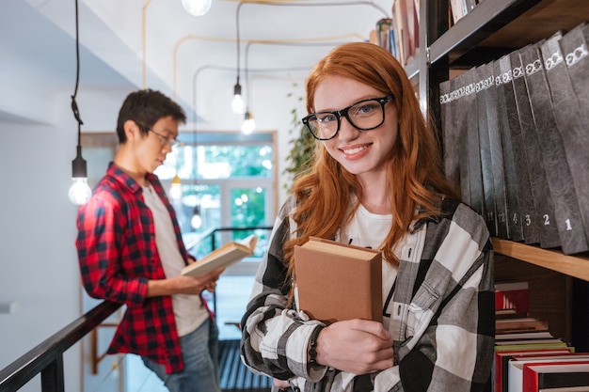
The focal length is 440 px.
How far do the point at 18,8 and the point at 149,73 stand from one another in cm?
90

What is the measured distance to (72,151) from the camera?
397 cm

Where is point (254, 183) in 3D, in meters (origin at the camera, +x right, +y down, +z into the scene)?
(-0.56, -0.17, 6.16)

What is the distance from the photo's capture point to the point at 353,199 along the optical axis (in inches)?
39.6

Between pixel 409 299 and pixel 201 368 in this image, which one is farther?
pixel 201 368

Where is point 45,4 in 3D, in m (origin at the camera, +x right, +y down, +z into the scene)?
(-0.87, -0.67, 1.53)

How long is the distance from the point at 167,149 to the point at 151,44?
1.20m

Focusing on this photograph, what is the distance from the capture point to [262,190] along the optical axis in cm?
619

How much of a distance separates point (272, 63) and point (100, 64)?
1843 millimetres

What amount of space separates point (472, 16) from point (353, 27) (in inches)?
109

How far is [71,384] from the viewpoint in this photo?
3.98 m

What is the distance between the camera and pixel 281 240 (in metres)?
1.01

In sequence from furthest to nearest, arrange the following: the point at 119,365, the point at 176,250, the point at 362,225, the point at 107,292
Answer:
the point at 119,365, the point at 176,250, the point at 107,292, the point at 362,225

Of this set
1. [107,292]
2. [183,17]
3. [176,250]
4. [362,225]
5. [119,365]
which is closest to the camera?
[362,225]

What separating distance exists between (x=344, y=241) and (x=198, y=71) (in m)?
3.71

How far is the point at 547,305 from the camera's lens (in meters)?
0.95

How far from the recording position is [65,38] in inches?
90.9

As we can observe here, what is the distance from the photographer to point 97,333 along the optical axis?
4.32m

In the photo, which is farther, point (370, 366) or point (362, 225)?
point (362, 225)

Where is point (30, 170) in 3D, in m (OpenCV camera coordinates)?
(-2.31, -0.22, 3.86)

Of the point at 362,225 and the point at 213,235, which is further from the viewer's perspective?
the point at 213,235

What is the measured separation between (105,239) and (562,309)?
1347mm

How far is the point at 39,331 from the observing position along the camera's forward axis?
3.86m
